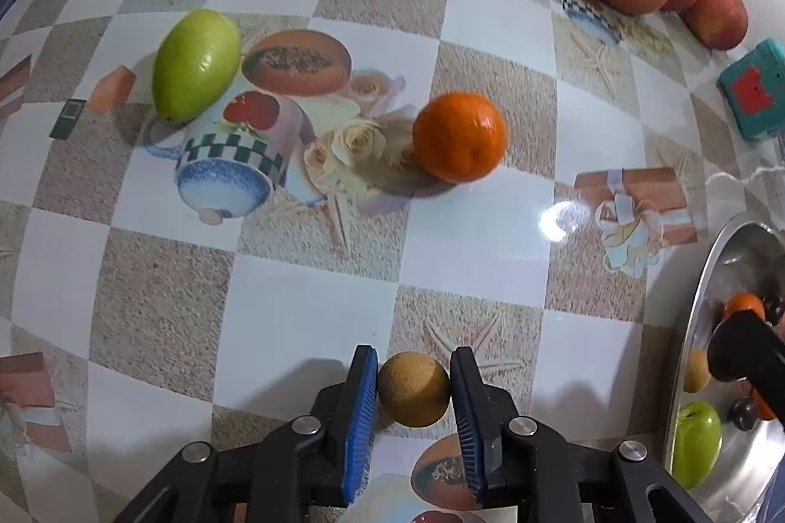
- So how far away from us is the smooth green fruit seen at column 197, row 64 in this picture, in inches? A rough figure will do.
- Approximately 4 inches.
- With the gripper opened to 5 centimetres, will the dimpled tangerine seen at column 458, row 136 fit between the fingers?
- Yep.
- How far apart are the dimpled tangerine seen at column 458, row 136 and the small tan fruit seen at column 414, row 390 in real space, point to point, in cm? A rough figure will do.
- Approximately 9 centimetres.
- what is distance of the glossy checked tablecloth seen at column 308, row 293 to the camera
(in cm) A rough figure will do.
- Approximately 14 centimetres.
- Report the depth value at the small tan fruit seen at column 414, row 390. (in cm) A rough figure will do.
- Approximately 11 centimetres.
